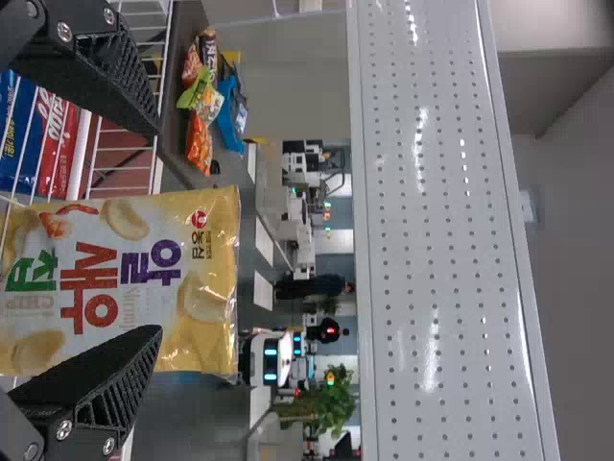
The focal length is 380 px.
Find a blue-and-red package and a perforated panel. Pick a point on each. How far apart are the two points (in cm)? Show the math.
Blue-and-red package: at (29, 144), depth ≈ 41.6 cm
Perforated panel: at (433, 230), depth ≈ 41.9 cm
Offset across the image ≈ 45.8 cm
Depth offset = 41.9 - 41.6 = 0.3 cm
Straight-line distance = √(offset across the image² + depth offset²) = √(45.8² + 0.3²) = 45.8 cm
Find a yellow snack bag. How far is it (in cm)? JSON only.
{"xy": [144, 274], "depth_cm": 34.2}
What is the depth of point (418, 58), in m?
0.478
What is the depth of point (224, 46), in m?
1.938
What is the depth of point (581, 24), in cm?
178.1
